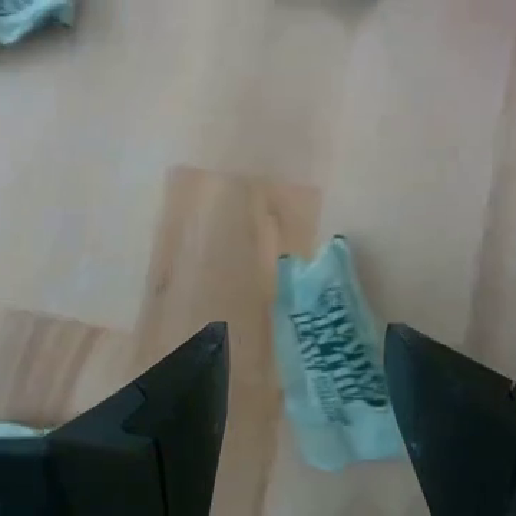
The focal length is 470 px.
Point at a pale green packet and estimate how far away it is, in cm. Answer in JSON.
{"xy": [327, 334], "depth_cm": 11.8}
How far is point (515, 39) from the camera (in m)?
0.12
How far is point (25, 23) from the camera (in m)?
0.13
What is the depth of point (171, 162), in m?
0.13
